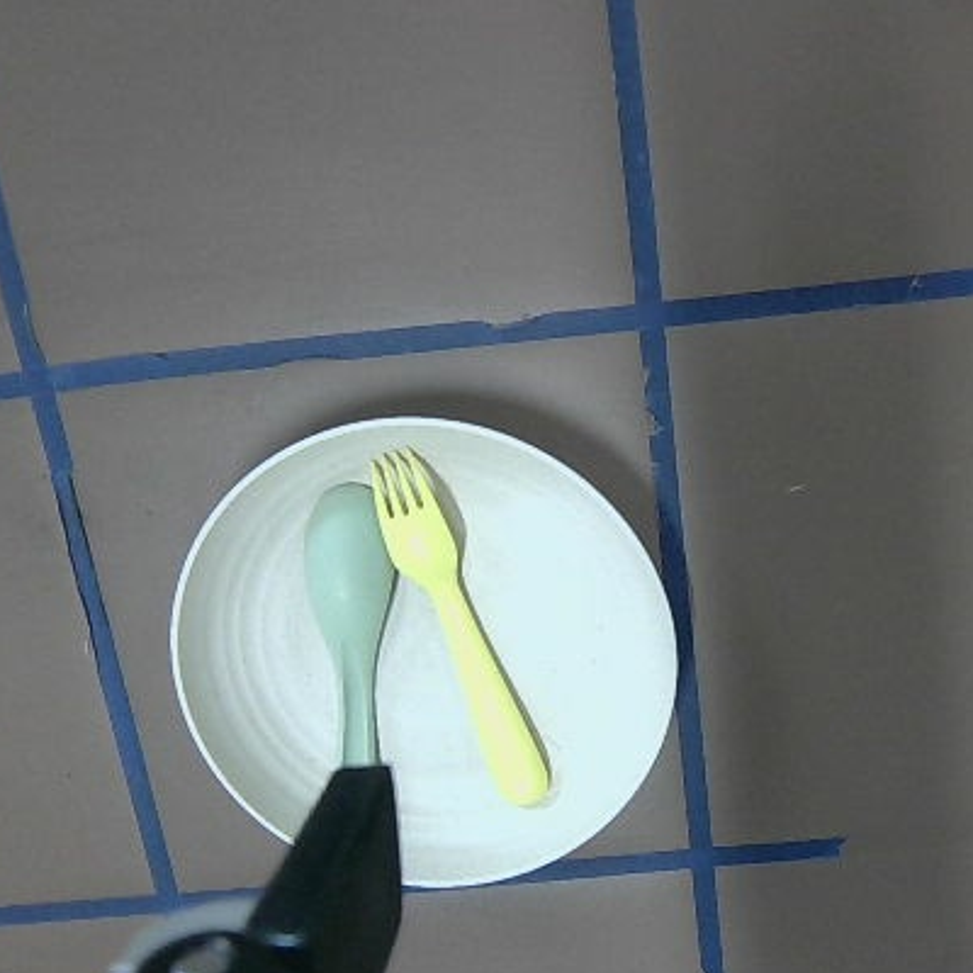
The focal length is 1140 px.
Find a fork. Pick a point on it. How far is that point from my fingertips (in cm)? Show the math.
Where the fingertips would meet: pixel (736, 790), depth ≈ 15.9 cm
Fork: pixel (422, 543), depth ≈ 43.9 cm
Forward = object depth - fingertip depth = 43.9 - 15.9 = 28.0 cm
Right of the fingertips ≈ -10.1 cm
Down from the fingertips ≈ -2.7 cm
Straight-line distance = sqrt(forward^2 + right^2 + down^2) = sqrt(28.0^2 + (-10.1)^2 + (-2.7)^2) = 29.9 cm
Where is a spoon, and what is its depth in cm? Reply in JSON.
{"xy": [351, 577], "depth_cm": 44.2}
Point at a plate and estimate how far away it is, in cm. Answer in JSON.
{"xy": [563, 580], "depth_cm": 46.4}
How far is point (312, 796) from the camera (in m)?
0.478
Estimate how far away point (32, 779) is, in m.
0.492
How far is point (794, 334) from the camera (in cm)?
43.6
